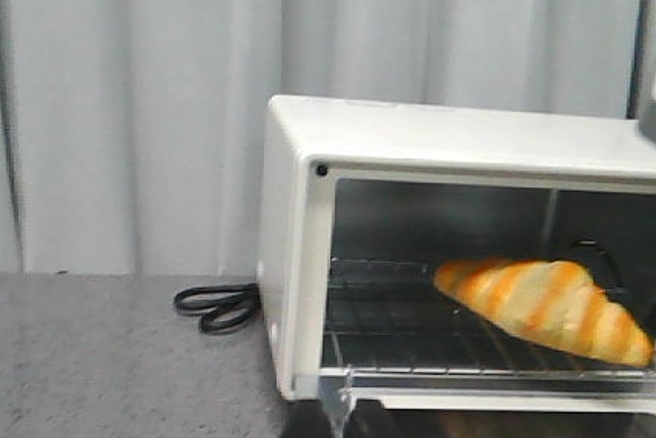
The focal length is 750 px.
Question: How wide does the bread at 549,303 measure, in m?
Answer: 0.060 meters.

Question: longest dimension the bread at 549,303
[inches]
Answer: 5.7 inches.

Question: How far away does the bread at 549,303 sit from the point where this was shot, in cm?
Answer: 51.3 centimeters.

